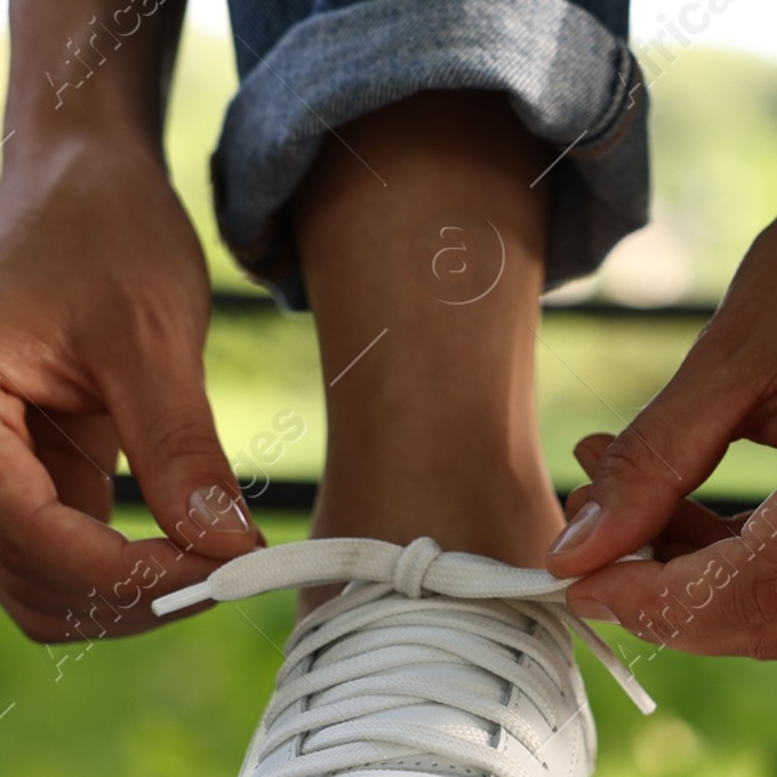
What's the camera depth reading for the rolled denim cuff near (x=440, y=57)?

Around 55.1 centimetres.

